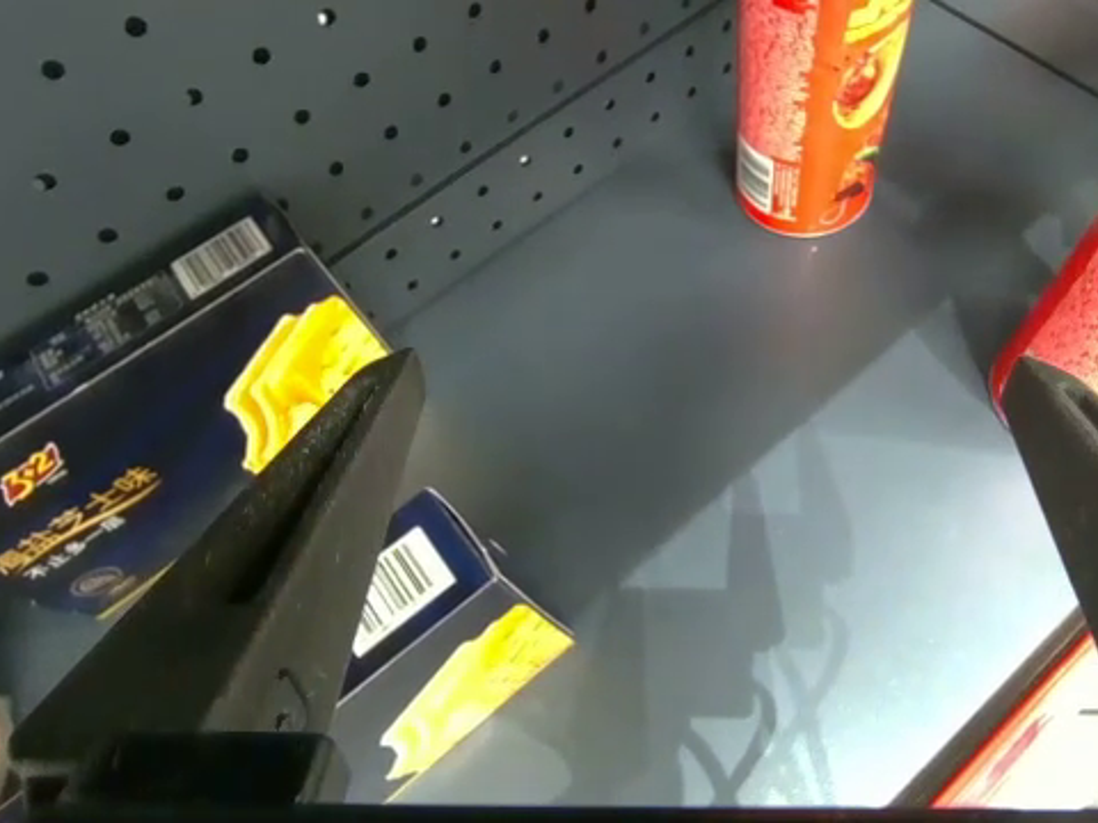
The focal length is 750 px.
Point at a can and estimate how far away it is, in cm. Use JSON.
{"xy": [820, 56], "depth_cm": 26.5}
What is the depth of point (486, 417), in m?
0.33
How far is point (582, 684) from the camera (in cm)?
27.7
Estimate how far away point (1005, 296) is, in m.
0.34
